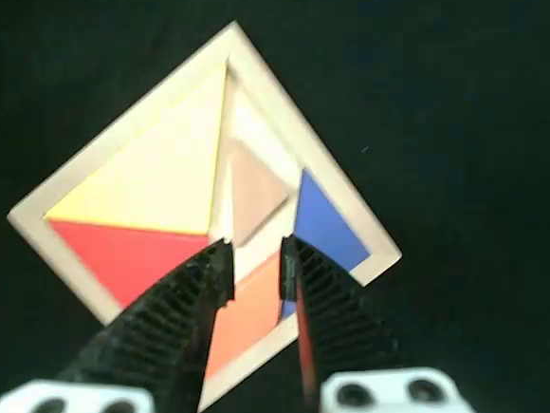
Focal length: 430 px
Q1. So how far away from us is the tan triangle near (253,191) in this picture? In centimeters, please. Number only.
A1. 19.0

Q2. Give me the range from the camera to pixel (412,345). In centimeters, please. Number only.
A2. 9.3

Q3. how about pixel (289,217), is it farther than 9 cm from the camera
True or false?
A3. true

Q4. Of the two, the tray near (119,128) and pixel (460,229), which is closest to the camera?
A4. tray near (119,128)

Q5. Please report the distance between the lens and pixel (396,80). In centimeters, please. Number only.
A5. 18.5

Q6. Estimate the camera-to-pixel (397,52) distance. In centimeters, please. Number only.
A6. 18.2

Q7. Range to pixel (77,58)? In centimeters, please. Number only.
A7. 17.0

